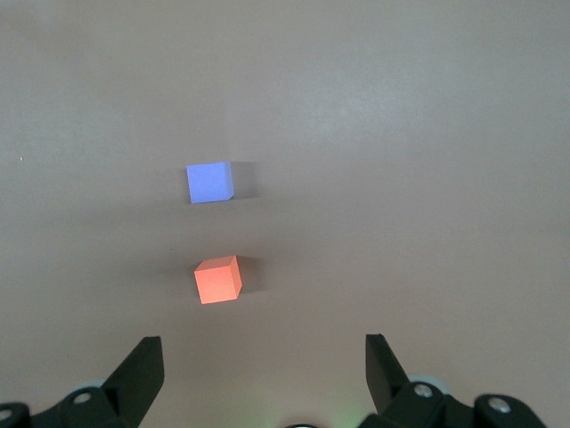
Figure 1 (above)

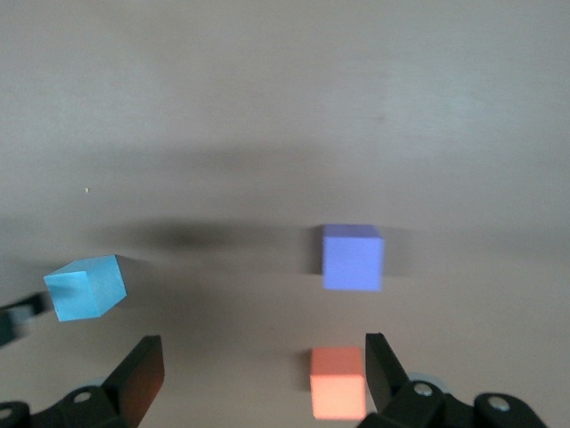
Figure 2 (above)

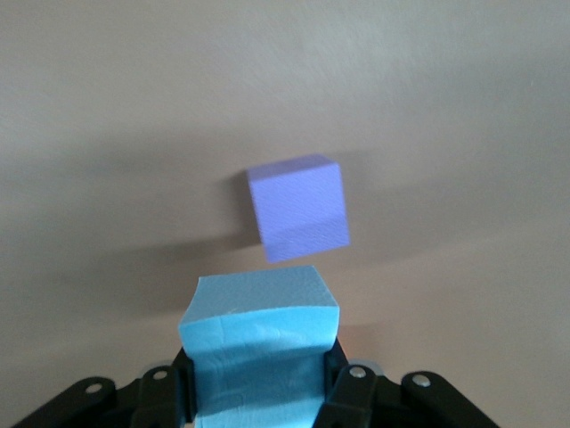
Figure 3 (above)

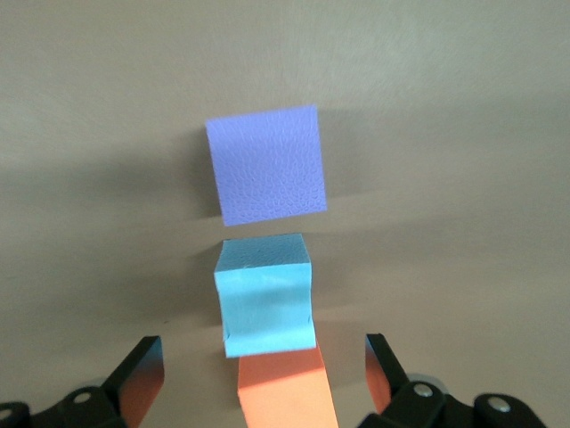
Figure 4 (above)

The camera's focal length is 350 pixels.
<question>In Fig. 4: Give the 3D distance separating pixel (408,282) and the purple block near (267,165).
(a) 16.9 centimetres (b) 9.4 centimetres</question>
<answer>a</answer>
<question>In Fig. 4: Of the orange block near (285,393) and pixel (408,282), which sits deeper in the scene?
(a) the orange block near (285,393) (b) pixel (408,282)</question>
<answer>b</answer>
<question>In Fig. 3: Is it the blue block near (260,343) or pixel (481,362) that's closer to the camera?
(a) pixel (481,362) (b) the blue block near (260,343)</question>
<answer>b</answer>
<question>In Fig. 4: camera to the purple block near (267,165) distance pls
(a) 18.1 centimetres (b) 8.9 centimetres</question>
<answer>a</answer>
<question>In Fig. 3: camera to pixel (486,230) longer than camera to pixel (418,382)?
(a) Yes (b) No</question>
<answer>a</answer>
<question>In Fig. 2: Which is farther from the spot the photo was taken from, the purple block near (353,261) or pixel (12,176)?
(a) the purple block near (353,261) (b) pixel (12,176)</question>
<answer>b</answer>
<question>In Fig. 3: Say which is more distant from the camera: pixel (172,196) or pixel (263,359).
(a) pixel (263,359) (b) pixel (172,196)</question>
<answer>b</answer>
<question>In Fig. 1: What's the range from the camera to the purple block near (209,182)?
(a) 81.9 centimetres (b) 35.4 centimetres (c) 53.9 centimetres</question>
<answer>c</answer>
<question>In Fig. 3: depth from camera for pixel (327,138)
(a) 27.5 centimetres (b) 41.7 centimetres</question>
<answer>a</answer>
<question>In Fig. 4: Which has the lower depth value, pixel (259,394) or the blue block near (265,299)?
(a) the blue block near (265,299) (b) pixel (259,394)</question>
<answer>a</answer>
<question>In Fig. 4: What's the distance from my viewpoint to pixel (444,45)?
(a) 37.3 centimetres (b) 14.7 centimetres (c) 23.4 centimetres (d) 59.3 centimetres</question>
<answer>c</answer>
